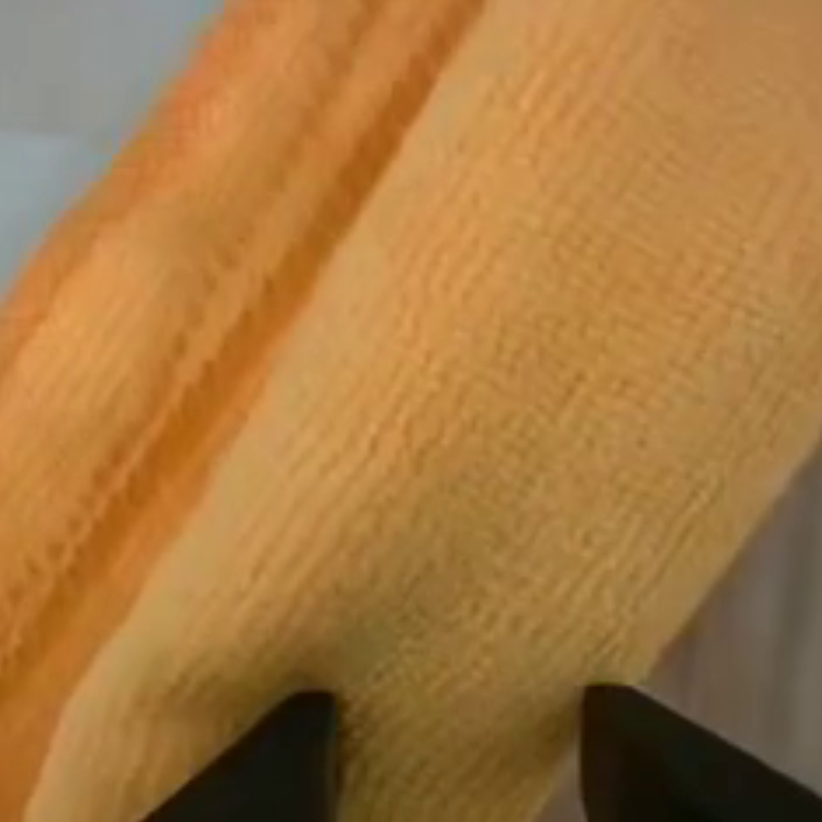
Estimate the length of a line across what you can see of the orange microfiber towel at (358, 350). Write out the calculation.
Actual size ≈ 7.8 cm
Opposite edges: (107, 177), (706, 590)
Apparent size = √((706 − 107)² + (590 − 177)²) = 728 px
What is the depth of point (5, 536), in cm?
12.2
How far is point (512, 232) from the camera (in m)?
0.111
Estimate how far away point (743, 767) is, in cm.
8.5
